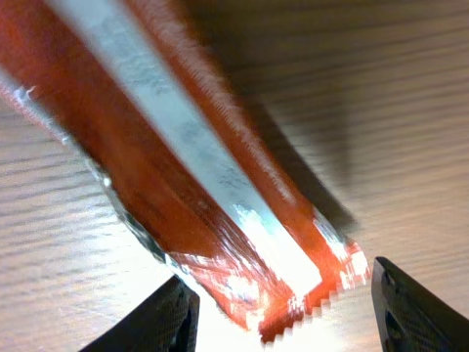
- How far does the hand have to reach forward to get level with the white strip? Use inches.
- About 0.2 in, forward only.
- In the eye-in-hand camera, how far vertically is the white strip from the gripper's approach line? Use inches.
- 2.8 in up relative to the gripper axis.
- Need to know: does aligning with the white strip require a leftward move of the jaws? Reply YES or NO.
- YES
